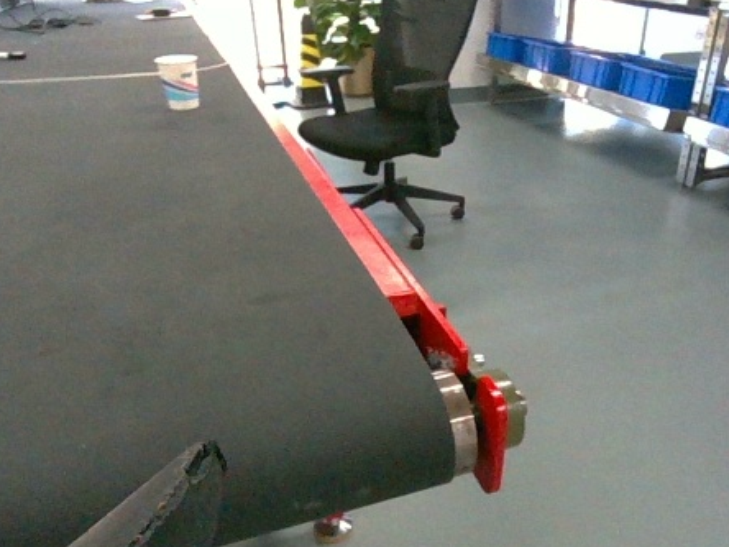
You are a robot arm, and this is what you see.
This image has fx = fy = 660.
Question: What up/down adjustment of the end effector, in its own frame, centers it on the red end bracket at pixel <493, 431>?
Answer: 25.0 centimeters down

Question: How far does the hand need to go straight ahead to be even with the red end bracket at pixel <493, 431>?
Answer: 31.1 centimeters

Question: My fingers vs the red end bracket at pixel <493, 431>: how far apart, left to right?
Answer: 3.8 centimeters right

